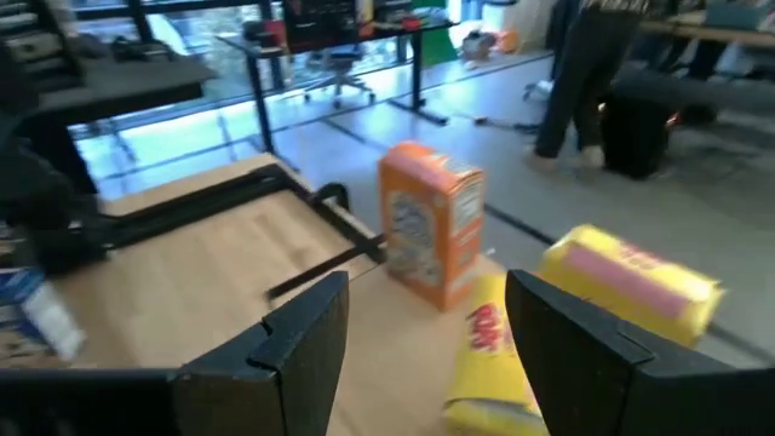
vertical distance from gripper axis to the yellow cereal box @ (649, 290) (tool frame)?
down by 1.5 inches
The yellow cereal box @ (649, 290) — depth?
7.1 inches
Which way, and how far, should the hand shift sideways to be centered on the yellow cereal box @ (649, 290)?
right by 4.2 inches
